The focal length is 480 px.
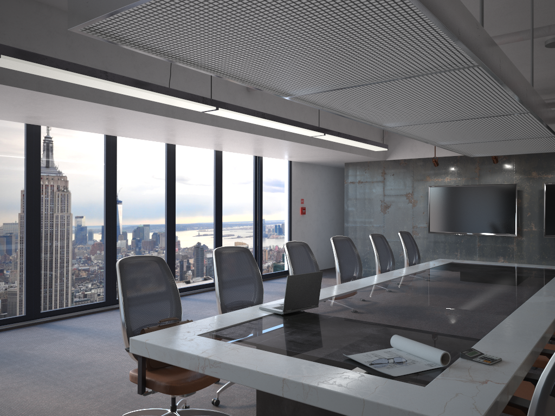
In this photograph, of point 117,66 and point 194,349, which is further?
point 117,66

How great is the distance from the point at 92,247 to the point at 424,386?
19.3ft

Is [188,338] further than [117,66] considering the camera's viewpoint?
No

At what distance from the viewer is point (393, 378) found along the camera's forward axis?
6.96 feet

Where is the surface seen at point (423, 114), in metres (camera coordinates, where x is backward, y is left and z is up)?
(-4.14, -1.25, 0.81)

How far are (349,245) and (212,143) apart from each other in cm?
307

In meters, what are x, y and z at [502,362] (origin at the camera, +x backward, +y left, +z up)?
(-2.34, -1.09, -0.75)

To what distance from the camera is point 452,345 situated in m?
2.63

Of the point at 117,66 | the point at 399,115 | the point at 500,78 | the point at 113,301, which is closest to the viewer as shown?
the point at 500,78

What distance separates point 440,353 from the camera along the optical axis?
7.46 ft

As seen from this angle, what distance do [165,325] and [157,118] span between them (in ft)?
10.2

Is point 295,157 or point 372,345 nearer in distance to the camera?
point 372,345

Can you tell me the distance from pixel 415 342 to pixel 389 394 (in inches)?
22.7

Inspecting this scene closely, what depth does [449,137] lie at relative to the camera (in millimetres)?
5488

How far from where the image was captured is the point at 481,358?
7.69 feet

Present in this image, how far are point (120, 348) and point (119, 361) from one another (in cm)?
46

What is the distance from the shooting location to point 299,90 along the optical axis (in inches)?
131

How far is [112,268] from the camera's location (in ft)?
23.5

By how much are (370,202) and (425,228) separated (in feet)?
4.37

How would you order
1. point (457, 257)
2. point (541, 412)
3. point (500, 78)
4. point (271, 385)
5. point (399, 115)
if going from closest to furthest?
point (541, 412), point (271, 385), point (500, 78), point (399, 115), point (457, 257)

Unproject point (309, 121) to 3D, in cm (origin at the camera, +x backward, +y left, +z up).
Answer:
(-791, -53, 142)

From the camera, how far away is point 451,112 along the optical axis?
4096 millimetres

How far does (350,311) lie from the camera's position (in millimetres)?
3510
